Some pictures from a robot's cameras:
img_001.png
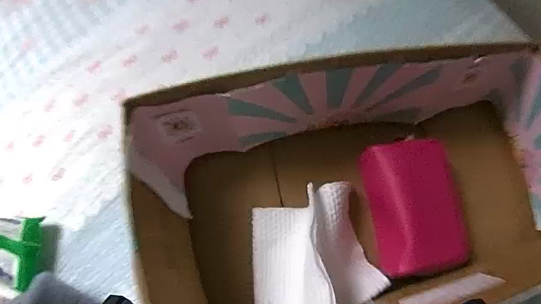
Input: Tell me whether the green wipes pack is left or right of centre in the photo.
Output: left
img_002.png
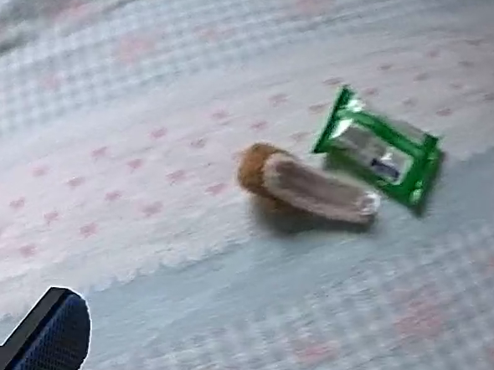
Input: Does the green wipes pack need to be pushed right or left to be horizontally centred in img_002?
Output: left
